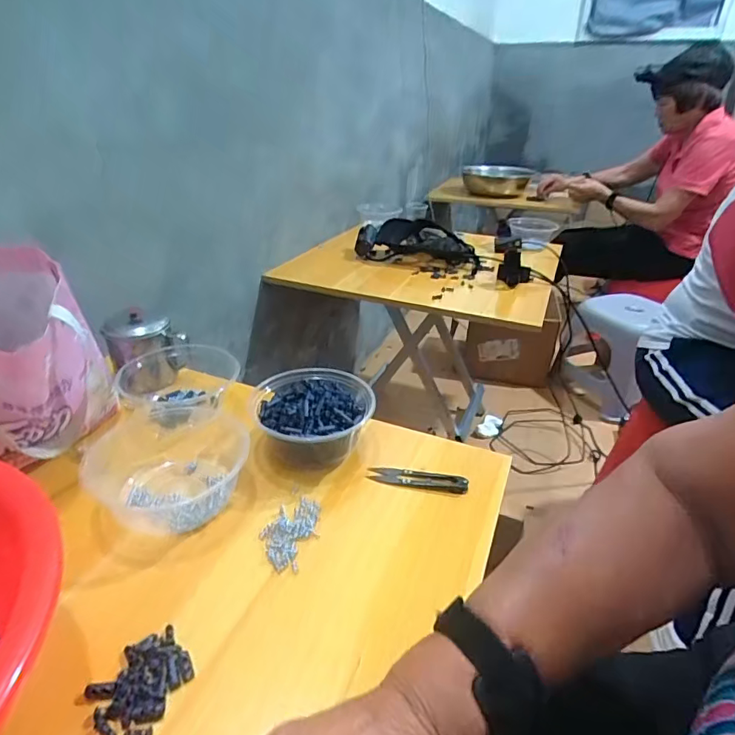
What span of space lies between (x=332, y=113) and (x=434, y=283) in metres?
0.503

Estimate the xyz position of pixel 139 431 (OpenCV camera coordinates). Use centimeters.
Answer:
(-25.8, 7.2, 53.8)

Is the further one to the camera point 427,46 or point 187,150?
point 427,46

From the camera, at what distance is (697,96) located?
1201mm

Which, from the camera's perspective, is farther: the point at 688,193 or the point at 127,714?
the point at 688,193

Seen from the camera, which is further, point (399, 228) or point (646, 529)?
point (399, 228)

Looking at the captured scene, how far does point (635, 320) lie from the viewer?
1288mm

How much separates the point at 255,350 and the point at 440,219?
131.5 centimetres

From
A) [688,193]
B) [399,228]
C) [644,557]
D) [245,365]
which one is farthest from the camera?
[688,193]

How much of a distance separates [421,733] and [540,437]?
3.839 ft

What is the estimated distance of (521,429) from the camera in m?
1.341

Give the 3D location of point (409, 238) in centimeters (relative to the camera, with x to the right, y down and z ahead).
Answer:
(10.1, -31.5, 116.0)

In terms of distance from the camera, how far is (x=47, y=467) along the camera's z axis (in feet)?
1.524

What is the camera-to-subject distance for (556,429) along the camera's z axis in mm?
1331

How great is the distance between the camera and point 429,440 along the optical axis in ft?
1.788

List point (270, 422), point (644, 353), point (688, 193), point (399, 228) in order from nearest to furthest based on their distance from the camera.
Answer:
point (270, 422), point (644, 353), point (399, 228), point (688, 193)

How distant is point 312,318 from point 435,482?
0.999 meters

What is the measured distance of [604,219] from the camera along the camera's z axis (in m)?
2.080

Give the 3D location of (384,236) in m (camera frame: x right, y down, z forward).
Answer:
(0.042, -0.317, 1.156)

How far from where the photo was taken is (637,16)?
981mm

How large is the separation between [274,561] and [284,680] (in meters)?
0.092

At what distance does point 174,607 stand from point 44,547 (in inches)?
4.46

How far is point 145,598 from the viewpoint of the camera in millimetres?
371
